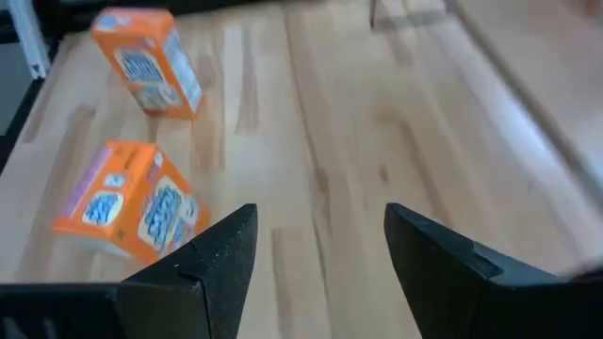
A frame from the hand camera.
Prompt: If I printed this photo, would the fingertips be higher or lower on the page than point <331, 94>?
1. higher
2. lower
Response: 2

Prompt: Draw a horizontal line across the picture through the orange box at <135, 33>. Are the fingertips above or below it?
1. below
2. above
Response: 1

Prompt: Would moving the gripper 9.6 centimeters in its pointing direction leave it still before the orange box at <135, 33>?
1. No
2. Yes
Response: 2

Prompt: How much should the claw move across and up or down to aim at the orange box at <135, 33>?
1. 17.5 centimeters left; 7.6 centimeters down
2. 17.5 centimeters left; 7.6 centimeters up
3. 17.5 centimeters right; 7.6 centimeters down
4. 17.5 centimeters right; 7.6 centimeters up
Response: 2

